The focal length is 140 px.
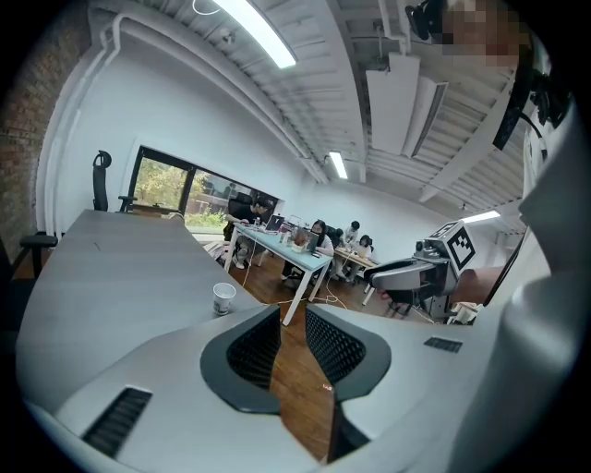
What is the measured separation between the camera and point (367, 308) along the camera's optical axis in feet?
7.40

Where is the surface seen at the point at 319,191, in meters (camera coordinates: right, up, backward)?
(0.853, 1.367, -4.416)

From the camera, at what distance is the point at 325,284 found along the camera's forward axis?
2.74m

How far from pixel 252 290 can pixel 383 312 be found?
2490 millimetres

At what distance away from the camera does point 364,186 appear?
381.4cm

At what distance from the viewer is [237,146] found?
2220 millimetres

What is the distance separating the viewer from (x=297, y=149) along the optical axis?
2.77 m

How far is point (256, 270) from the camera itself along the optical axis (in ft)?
7.43

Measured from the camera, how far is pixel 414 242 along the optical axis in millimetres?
3148

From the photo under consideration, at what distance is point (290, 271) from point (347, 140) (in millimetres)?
2834

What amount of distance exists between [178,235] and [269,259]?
87.38 inches

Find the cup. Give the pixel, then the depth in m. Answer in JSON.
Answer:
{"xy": [223, 298], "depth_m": 0.377}

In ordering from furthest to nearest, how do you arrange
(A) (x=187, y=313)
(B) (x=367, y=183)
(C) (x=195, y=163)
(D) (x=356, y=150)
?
(B) (x=367, y=183) → (D) (x=356, y=150) → (C) (x=195, y=163) → (A) (x=187, y=313)

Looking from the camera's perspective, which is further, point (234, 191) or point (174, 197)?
point (234, 191)

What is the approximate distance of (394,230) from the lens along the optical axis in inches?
134.09

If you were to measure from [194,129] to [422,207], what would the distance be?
17.674 feet

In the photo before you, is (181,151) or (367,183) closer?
(181,151)

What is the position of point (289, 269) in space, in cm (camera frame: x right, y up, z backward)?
(-5.6, -57.1, -216.5)
